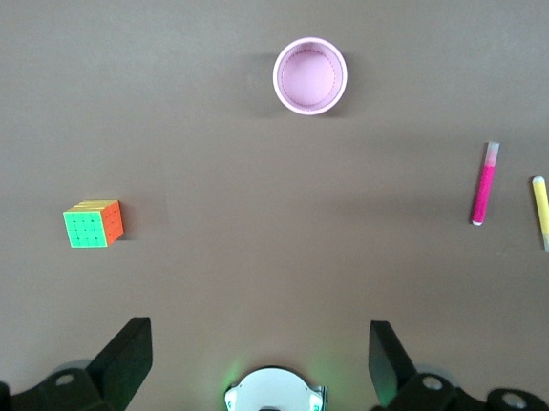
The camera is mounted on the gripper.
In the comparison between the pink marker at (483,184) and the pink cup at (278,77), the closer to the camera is the pink cup.
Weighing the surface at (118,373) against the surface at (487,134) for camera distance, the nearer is the surface at (118,373).
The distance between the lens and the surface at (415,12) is 50.0 centimetres.
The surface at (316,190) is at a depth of 58.7 centimetres.
